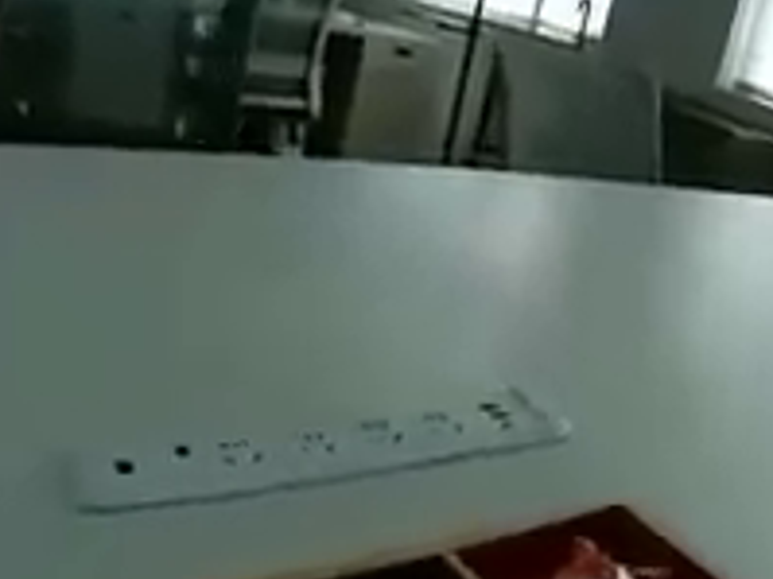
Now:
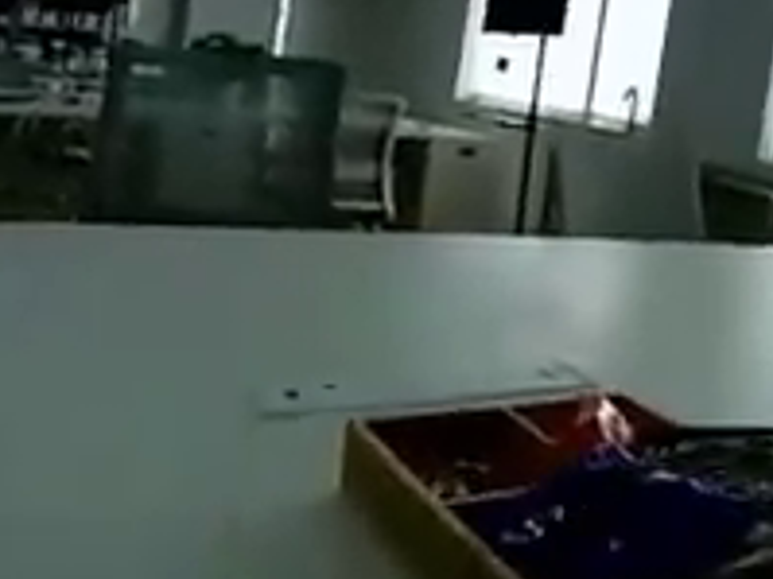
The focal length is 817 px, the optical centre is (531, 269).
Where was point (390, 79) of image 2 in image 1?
out of view
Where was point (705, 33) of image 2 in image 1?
out of view
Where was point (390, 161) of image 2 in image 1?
[320, 57]
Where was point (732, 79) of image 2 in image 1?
[696, 2]
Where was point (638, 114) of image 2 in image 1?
[590, 26]
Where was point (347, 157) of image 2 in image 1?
[271, 51]
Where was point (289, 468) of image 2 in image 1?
out of view
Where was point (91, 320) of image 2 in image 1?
out of view
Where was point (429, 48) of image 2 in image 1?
out of view
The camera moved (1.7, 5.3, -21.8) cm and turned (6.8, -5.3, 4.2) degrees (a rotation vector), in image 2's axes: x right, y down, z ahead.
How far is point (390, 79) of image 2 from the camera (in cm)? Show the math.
Match in image 1: out of view, so can't triangulate
Depth ~ 530.4 cm
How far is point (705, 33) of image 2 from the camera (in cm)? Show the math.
Match in image 1: out of view, so can't triangulate
Depth ~ 324.3 cm
